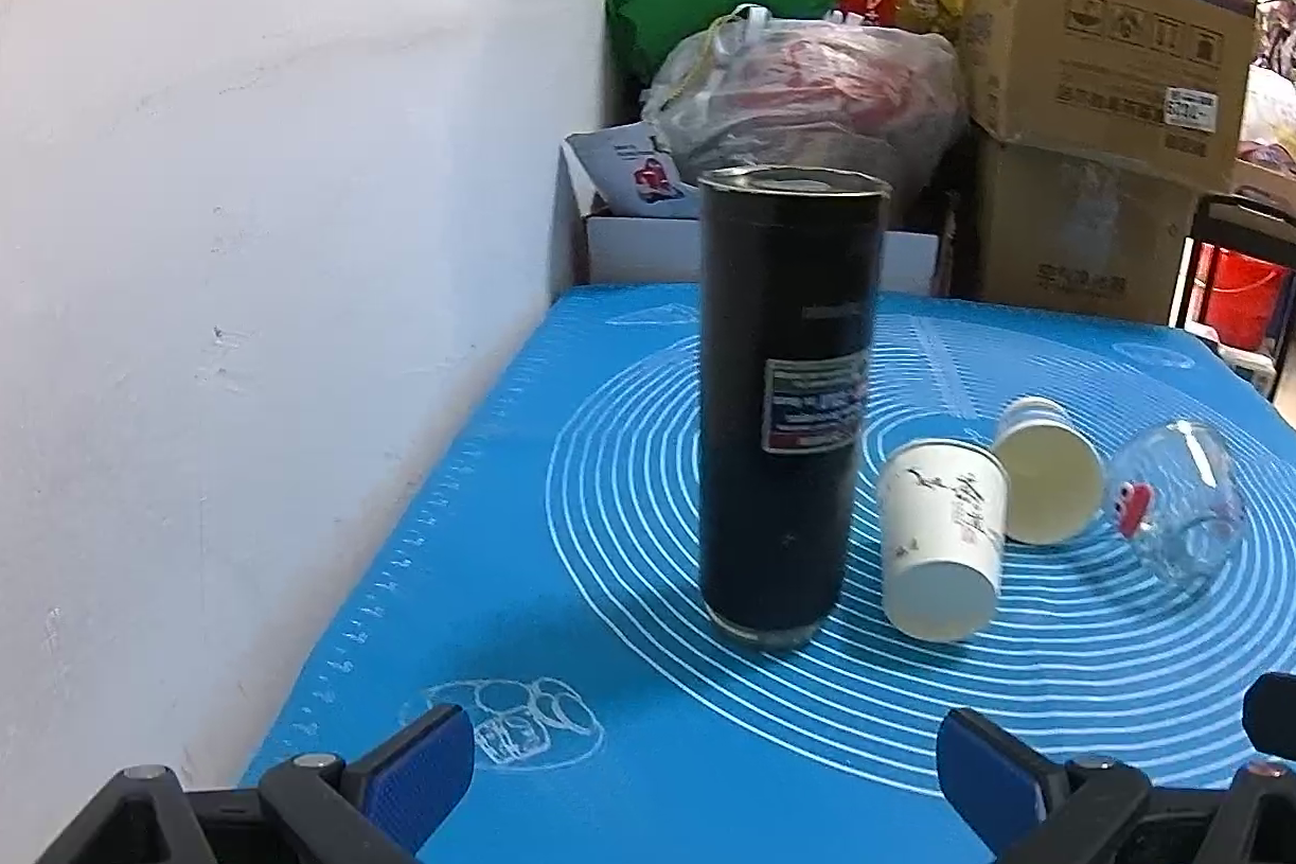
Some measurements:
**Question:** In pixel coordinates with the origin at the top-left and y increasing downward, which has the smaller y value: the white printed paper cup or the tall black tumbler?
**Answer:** the tall black tumbler

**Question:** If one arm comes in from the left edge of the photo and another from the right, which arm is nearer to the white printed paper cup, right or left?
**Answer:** right

